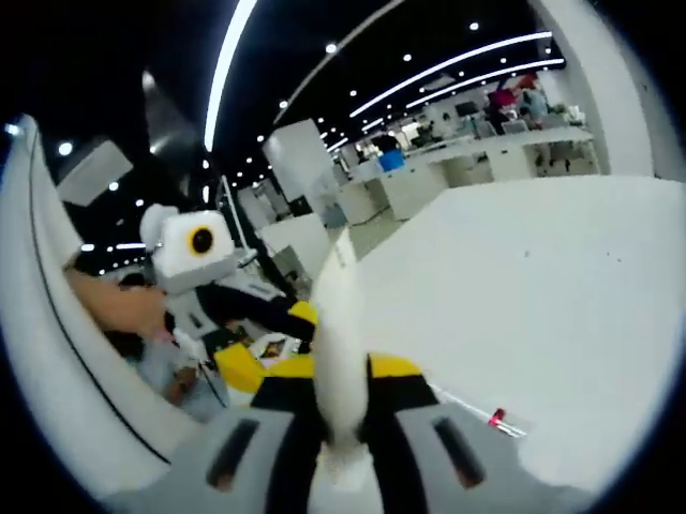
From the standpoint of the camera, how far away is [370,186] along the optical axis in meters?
3.741

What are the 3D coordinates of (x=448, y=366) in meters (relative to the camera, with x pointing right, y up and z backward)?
(0.140, -0.152, -0.252)

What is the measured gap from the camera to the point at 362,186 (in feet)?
12.051

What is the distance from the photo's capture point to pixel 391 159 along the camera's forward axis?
9.208 feet

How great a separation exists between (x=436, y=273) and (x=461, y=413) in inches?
17.25

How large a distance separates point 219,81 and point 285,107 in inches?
78.90

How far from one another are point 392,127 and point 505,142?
4022mm

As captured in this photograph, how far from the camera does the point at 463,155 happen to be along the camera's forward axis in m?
1.948

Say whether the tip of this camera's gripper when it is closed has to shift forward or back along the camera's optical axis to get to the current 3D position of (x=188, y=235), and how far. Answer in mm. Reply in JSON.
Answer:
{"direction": "forward", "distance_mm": 21}

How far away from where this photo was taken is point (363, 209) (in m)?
3.757

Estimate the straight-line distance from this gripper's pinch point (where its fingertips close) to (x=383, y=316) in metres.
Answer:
0.303

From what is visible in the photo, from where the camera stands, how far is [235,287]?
0.181 meters

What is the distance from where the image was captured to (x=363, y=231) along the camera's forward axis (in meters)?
3.377

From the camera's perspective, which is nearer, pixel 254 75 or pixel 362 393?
pixel 362 393

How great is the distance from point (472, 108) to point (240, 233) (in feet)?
18.219

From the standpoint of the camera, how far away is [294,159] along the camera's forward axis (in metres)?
4.199

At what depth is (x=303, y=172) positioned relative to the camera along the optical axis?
14.159 ft

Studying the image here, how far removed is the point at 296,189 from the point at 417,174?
2.840m

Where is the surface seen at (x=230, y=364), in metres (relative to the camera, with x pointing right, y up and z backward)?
(-0.068, -0.066, -0.110)

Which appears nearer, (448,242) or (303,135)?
(448,242)

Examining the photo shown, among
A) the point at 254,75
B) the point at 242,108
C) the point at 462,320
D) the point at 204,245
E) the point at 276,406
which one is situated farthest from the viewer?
the point at 242,108

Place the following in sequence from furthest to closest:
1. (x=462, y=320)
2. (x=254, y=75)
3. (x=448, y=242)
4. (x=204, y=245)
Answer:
(x=254, y=75)
(x=448, y=242)
(x=462, y=320)
(x=204, y=245)

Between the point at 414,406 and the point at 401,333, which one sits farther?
the point at 401,333

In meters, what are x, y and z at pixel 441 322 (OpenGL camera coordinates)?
(0.158, -0.112, -0.331)

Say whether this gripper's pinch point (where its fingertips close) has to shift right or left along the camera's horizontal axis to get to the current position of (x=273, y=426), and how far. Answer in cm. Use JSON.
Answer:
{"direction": "left", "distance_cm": 3.2}

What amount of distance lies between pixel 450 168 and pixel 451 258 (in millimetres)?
2756

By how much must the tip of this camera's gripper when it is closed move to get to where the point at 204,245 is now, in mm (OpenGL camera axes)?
(-129, 63, -34)
